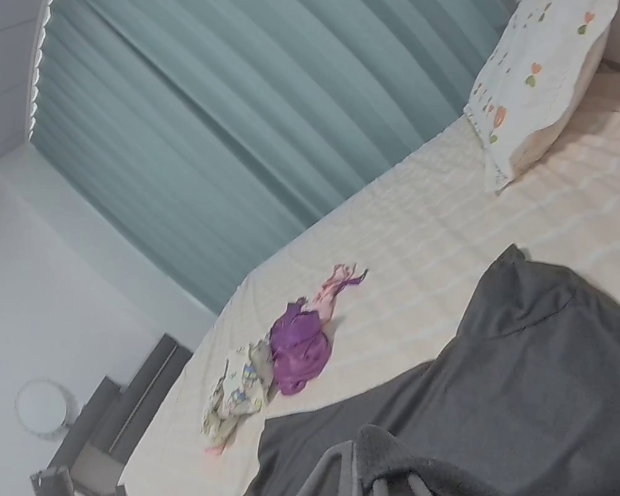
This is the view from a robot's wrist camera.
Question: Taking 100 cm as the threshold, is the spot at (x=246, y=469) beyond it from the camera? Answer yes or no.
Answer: No

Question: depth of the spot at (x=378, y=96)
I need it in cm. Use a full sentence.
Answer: The depth of the spot at (x=378, y=96) is 143 cm.

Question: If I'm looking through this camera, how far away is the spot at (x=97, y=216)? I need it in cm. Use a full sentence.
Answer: Seen from the camera, the spot at (x=97, y=216) lies at a depth of 281 cm.

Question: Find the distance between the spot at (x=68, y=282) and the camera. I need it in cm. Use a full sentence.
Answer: Along the camera's viewing axis, the spot at (x=68, y=282) is 251 cm out.

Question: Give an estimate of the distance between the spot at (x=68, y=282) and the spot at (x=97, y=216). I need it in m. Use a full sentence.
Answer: In the real scene, the spot at (x=68, y=282) and the spot at (x=97, y=216) are separated by 0.67 m, point to point.

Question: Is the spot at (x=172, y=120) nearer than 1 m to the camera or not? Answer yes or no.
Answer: No

